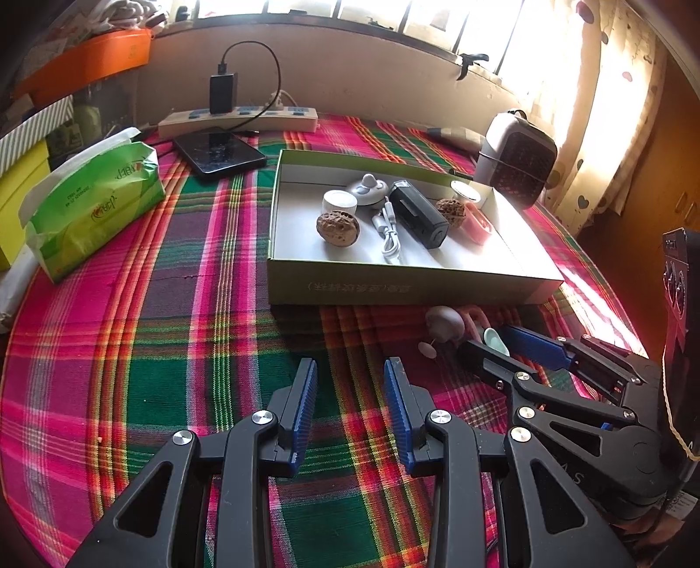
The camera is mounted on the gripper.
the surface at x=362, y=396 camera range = 5.1 inches.
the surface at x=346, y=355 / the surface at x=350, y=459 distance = 2.2 inches.
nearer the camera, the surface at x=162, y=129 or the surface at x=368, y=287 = The surface at x=368, y=287.
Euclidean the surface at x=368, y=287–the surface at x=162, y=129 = 16.0 inches.
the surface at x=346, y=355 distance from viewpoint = 5.6 inches.
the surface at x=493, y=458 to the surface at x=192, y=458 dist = 3.4 inches.
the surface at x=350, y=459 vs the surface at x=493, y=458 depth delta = 1.9 inches.
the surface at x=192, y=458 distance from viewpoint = 2.2 inches.
